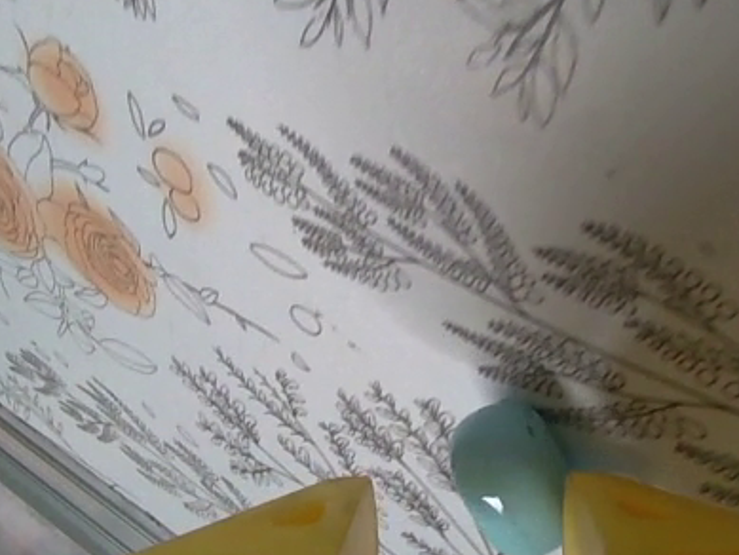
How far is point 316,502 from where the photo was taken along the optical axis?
85mm

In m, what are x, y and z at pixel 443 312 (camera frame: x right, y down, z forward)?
(0.010, 0.005, 0.102)

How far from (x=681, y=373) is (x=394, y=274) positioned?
0.040 meters

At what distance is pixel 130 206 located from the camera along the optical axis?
139 millimetres

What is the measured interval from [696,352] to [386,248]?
42mm

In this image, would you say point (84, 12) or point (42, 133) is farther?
point (42, 133)

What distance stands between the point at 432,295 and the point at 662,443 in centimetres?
3.5

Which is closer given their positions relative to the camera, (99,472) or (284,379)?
(284,379)

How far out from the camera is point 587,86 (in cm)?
7.0

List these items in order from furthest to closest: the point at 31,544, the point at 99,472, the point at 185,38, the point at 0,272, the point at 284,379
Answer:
the point at 31,544
the point at 99,472
the point at 0,272
the point at 284,379
the point at 185,38

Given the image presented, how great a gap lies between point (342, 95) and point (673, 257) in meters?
0.044

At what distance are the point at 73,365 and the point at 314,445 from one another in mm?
89

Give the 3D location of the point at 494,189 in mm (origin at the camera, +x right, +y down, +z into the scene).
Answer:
(14, -10, 84)

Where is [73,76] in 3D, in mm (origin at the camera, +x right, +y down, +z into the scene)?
(-49, -33, 127)

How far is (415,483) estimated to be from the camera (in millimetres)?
132

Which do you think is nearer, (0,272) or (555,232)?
(555,232)

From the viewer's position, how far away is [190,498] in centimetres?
20.9

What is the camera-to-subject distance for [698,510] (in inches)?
2.98

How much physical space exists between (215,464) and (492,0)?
0.142 metres

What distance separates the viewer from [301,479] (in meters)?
0.160

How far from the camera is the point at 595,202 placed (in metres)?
0.077

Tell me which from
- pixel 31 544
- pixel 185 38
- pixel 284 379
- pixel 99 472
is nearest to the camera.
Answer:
pixel 185 38

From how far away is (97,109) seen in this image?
0.419ft
